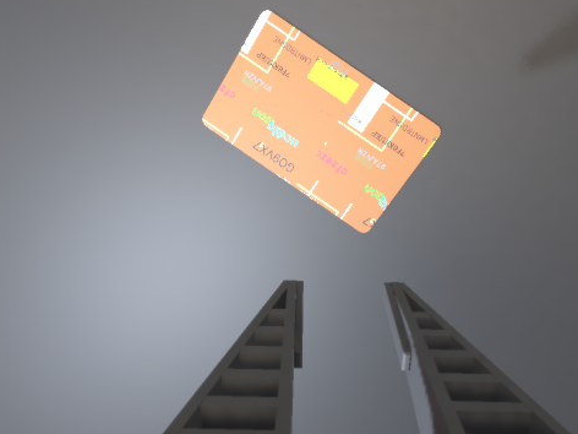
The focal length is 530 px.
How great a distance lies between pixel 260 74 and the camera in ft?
0.708

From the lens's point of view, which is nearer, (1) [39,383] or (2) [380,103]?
(2) [380,103]

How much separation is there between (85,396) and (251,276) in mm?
117

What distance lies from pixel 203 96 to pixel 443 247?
0.393 feet

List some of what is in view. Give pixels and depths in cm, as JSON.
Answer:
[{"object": "card", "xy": [319, 123], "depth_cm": 21.6}]

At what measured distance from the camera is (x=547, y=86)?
19.7 cm

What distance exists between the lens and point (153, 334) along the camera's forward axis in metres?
0.259

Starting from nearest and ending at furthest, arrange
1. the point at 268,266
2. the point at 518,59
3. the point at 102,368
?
the point at 518,59 < the point at 268,266 < the point at 102,368

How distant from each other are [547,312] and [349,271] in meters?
0.084

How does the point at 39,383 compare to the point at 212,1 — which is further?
the point at 39,383

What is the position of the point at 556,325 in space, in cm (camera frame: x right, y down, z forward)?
(11.3, 4.6, 21.9)

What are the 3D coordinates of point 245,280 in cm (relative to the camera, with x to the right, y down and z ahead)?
(-2.0, 2.9, 24.2)

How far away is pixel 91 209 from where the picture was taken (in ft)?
0.812

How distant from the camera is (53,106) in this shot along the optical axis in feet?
0.781

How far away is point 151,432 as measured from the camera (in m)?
0.274

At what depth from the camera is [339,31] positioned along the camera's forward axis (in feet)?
0.677

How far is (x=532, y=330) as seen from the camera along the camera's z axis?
22.2cm

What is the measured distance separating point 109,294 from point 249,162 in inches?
3.87
